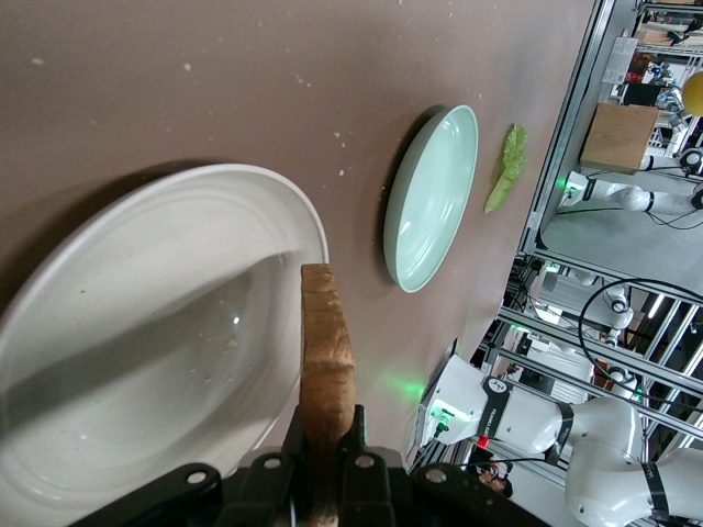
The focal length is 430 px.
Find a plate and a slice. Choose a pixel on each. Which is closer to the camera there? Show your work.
Plate: pixel (133, 318), depth ≈ 18.7 cm
Slice: pixel (326, 351), depth ≈ 15.6 cm
Compare the depths: 15.6 < 18.7
Closer: slice
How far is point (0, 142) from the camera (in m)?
0.13
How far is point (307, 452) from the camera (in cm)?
13.2
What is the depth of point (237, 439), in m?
0.28
